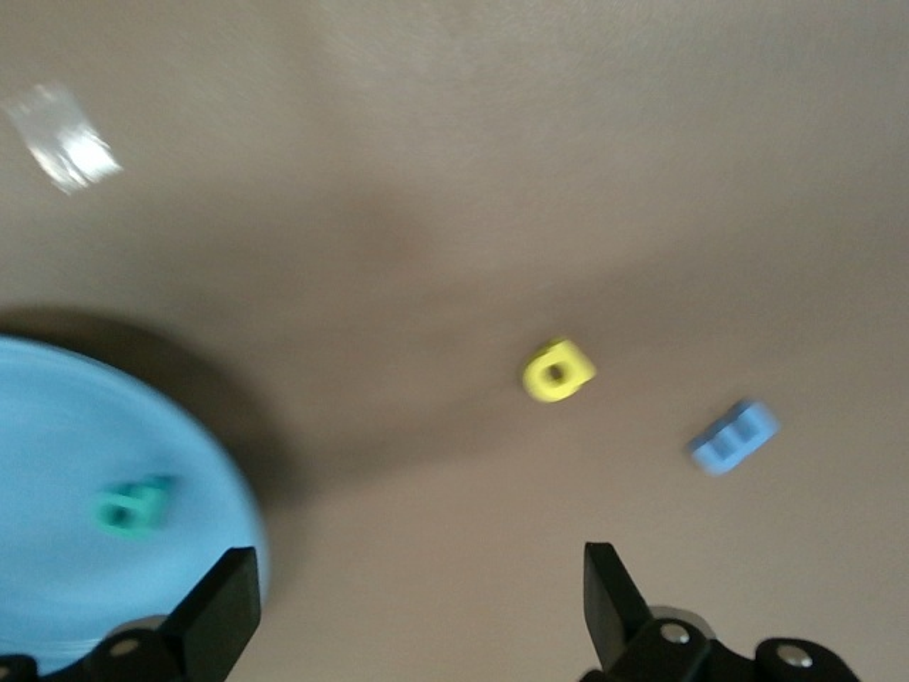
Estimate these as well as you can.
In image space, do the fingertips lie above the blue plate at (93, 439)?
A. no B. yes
A
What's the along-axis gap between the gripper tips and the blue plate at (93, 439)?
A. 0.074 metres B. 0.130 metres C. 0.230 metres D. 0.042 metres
A
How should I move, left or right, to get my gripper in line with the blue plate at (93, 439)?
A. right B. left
B
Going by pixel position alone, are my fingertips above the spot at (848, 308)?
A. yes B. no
B
